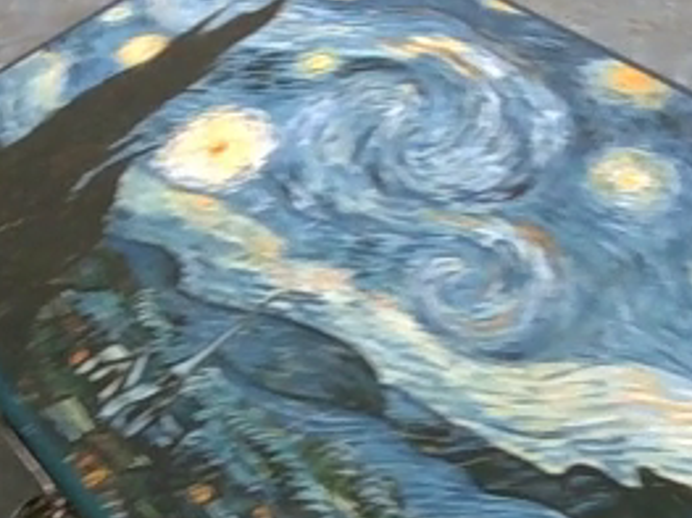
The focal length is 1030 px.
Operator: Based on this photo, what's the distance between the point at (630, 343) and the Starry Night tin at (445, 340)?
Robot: Somewhere around 2.8 centimeters.
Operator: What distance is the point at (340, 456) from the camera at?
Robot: The camera is 14.8 centimeters from the point at (340, 456).
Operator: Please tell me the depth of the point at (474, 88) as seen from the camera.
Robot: About 19.9 centimeters.
